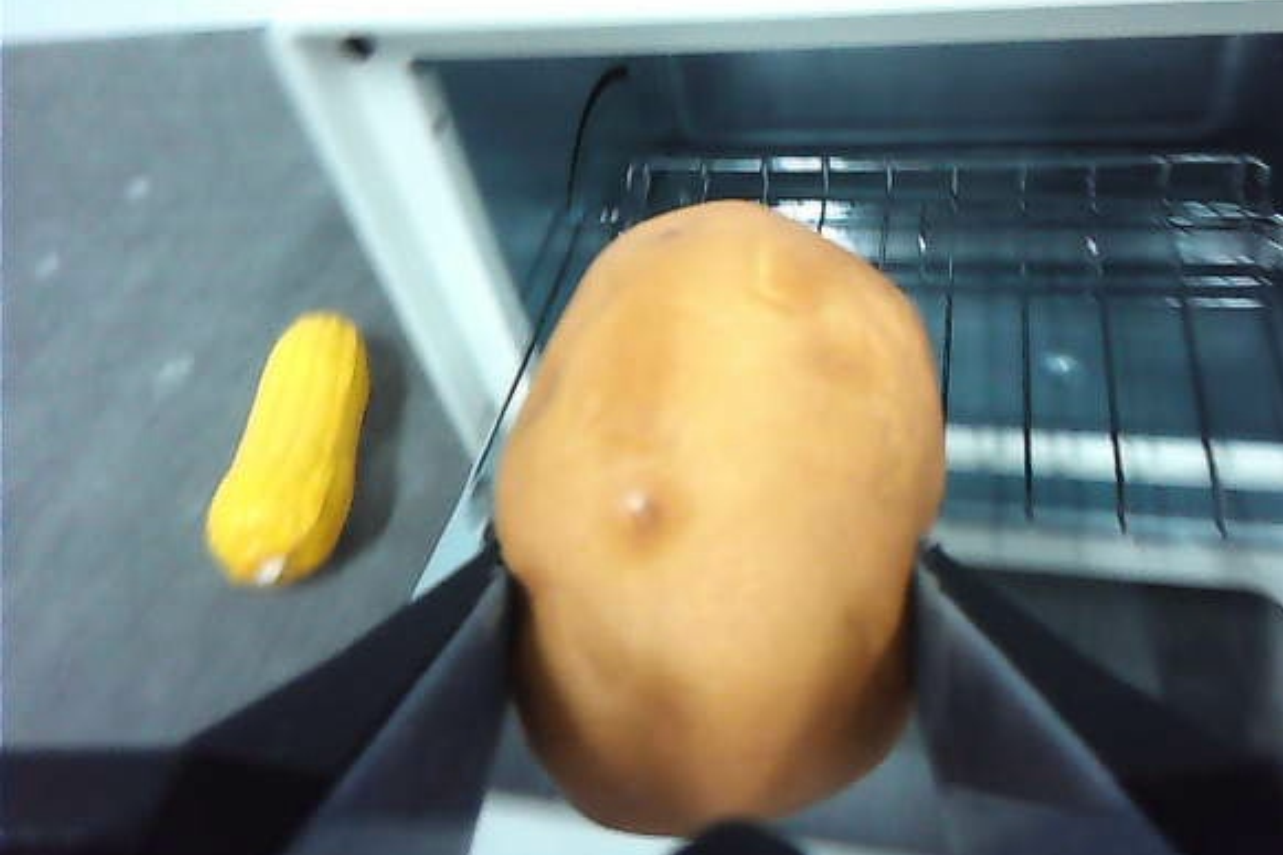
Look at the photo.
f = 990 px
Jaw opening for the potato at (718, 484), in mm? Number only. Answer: 50
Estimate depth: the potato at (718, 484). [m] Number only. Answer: 0.105
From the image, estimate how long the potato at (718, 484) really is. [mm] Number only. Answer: 77
